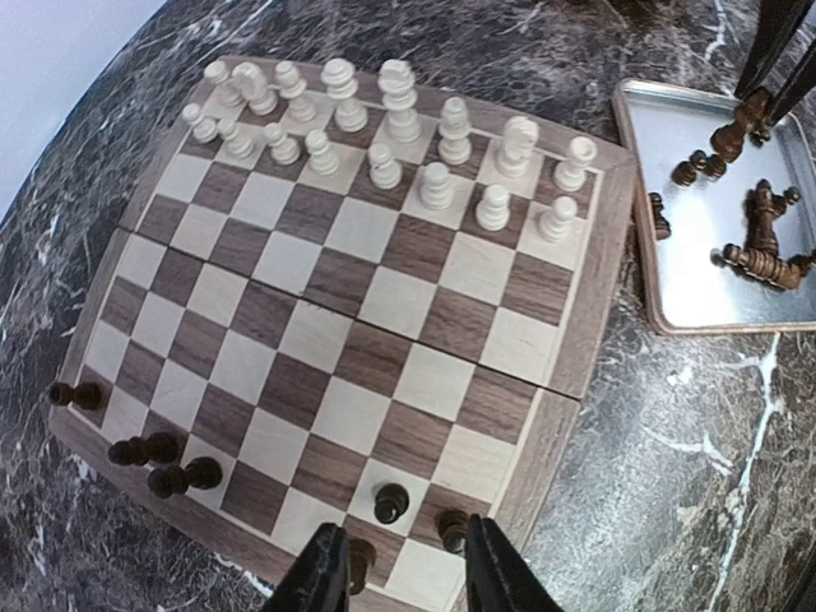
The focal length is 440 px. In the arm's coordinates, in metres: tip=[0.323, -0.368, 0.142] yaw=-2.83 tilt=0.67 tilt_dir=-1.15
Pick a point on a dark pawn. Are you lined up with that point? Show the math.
Dark pawn: at (202, 472)
Where the gripper would land if lowered straight down: (425, 479)
Error right in the image ≈ -0.107 m
Error up in the image ≈ 0.000 m
Image right, in the arm's axes = (cos(yaw), sin(yaw)) = (cos(-2.83), sin(-2.83)) = (-0.952, -0.307)
Image up, in the arm's axes = (-sin(yaw), cos(yaw)) = (0.307, -0.952)
Move = error right × image right + error up × image up = -0.107 × (-0.952, -0.307) + 0.000 × (0.307, -0.952) = (0.102, 0.033) m
Target = tip + move = (0.323, -0.368) + (0.102, 0.033) = (0.425, -0.335) m
Length of the move = √(0.102² + 0.033²) = 0.107 m
Lined up (within 0.02 m)? 0.107 ≥ 0.02, so no
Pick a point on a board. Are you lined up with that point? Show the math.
Board: at (335, 338)
Where the gripper would land if lowered straight down: (425, 479)
Error right in the image ≈ -0.041 m
Error up in the image ≈ 0.067 m
Image right, in the arm's axes = (cos(yaw), sin(yaw)) = (cos(-2.83), sin(-2.83)) = (-0.952, -0.307)
Image up, in the arm's axes = (-sin(yaw), cos(yaw)) = (0.307, -0.952)
Move = error right × image right + error up × image up = -0.041 × (-0.952, -0.307) + 0.067 × (0.307, -0.952) = (0.060, -0.051) m
Target = tip + move = (0.323, -0.368) + (0.060, -0.051) = (0.383, -0.419) m
Length of the move = √(0.060² + (-0.051)²) = 0.079 m
Lined up (within 0.02 m)? 0.079 ≥ 0.02, so no
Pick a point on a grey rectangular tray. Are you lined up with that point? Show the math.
Grey rectangular tray: at (695, 296)
Where the gripper would land if lowered straight down: (425, 479)
Error right in the image ≈ 0.161 m
Error up in the image ≈ 0.086 m
Image right, in the arm's axes = (cos(yaw), sin(yaw)) = (cos(-2.83), sin(-2.83)) = (-0.952, -0.307)
Image up, in the arm's axes = (-sin(yaw), cos(yaw)) = (0.307, -0.952)
Move = error right × image right + error up × image up = 0.161 × (-0.952, -0.307) + 0.086 × (0.307, -0.952) = (-0.127, -0.131) m
Target = tip + move = (0.323, -0.368) + (-0.127, -0.131) = (0.196, -0.499) m
Length of the move = √((-0.127)² + (-0.131)²) = 0.182 m
Lined up (within 0.02 m)? 0.182 ≥ 0.02, so no
